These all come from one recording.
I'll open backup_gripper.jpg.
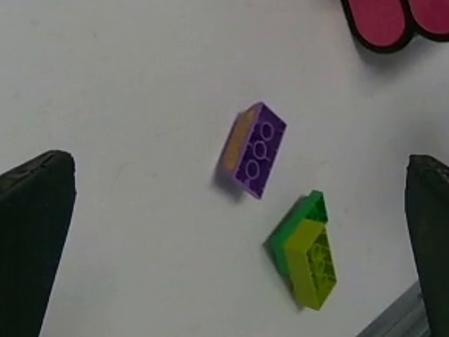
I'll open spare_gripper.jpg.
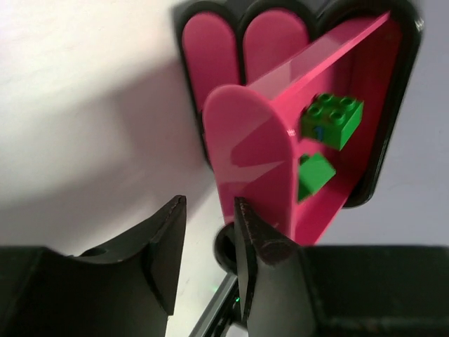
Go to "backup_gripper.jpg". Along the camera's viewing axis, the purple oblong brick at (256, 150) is 43.0 cm out.
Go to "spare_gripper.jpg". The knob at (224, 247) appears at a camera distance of 15.3 cm.
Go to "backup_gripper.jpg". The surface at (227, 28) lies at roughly 44.4 cm from the camera.
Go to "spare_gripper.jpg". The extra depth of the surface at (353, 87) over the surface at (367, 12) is 4.9 cm.
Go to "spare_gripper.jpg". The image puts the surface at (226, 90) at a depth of 11.2 cm.
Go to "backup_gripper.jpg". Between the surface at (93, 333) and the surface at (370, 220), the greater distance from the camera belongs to the surface at (370, 220).
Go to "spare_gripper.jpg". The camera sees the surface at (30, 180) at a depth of 15.9 cm.
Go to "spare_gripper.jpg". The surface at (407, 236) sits 60.7 cm from the camera.
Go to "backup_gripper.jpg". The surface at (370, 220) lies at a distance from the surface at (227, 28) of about 23.4 cm.
